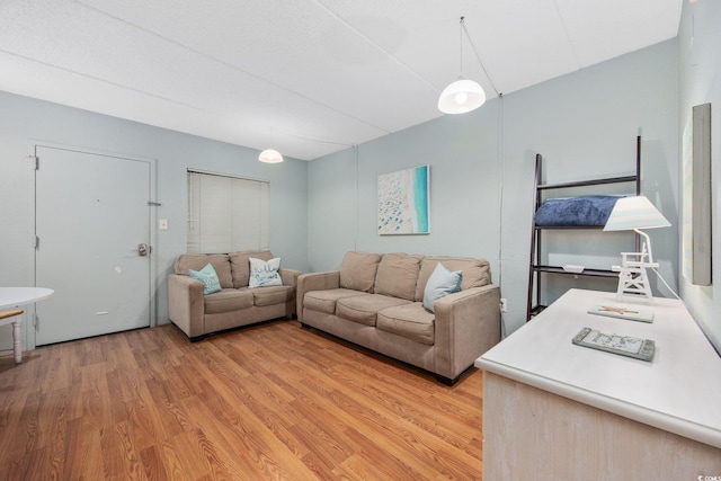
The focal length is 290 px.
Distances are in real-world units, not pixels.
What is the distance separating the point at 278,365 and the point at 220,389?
0.49m

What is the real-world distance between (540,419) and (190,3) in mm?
2530

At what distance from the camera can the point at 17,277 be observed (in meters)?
2.76

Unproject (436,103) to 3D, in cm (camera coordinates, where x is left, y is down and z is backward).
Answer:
(-76, -138, -288)

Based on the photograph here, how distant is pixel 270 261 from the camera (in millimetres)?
3982

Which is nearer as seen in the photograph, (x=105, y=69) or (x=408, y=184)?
(x=105, y=69)

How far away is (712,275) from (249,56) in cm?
281

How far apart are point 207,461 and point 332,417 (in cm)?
68

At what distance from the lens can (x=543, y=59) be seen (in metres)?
2.17

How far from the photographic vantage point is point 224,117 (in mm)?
3236

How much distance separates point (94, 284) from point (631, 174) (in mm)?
5044

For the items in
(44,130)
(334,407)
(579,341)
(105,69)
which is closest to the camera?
(579,341)

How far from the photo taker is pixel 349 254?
3.87 metres

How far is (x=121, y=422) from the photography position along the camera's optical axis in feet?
5.63

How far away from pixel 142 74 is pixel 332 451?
3.10 metres

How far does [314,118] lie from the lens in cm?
326

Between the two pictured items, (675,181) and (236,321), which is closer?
(675,181)

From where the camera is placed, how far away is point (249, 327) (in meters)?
3.54

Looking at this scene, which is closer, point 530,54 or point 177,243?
point 530,54

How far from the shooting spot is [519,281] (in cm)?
262

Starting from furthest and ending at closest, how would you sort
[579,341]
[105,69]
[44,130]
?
1. [44,130]
2. [105,69]
3. [579,341]

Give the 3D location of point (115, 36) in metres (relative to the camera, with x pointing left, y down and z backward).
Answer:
(1.64, -1.37, -1.93)

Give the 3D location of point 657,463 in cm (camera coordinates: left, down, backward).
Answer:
(-63, 48, -61)
